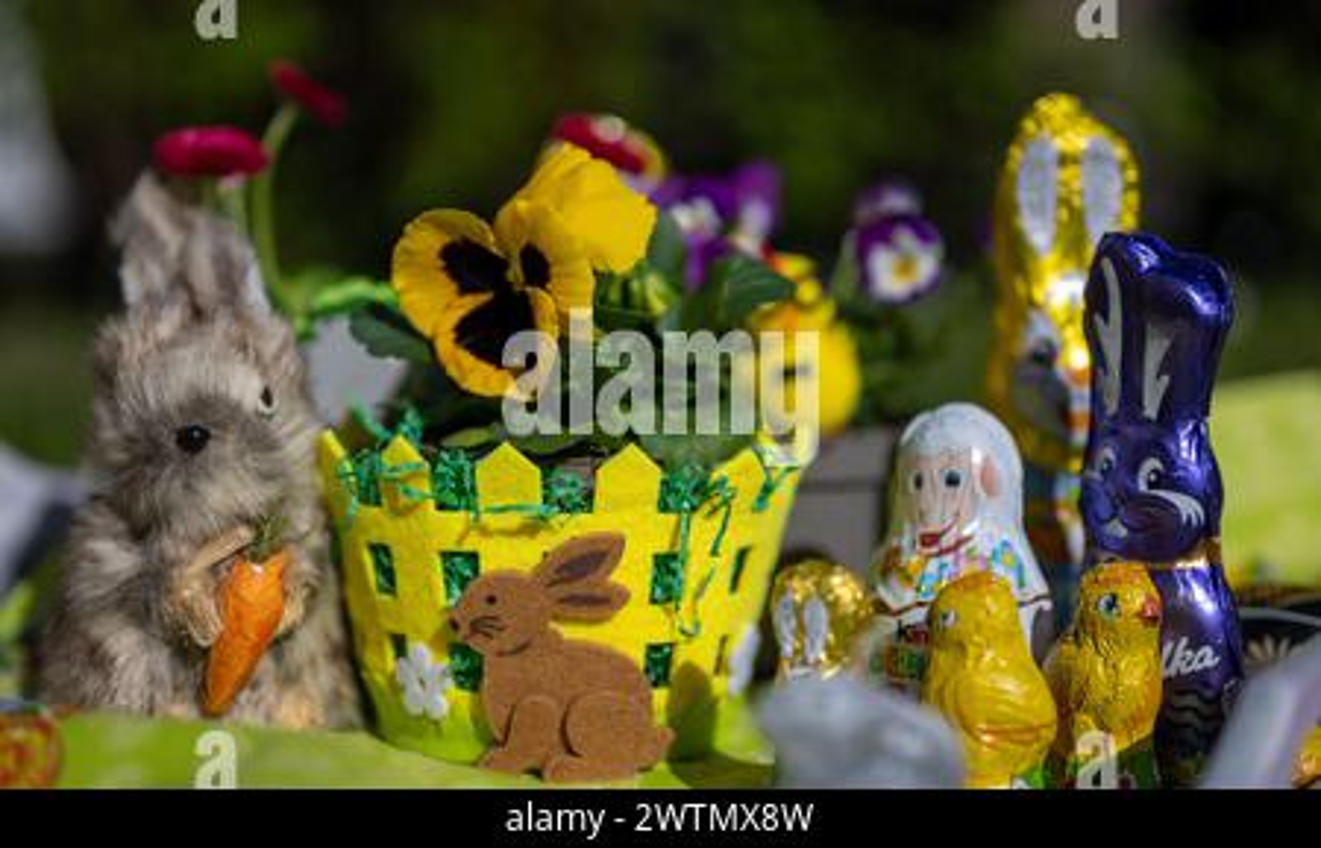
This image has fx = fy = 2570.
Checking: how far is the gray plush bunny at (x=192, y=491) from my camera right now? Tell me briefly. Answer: About 714 mm.
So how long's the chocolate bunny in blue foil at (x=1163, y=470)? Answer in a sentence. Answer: I'd say 142 mm.
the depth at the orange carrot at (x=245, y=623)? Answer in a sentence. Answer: It's 709 mm away.
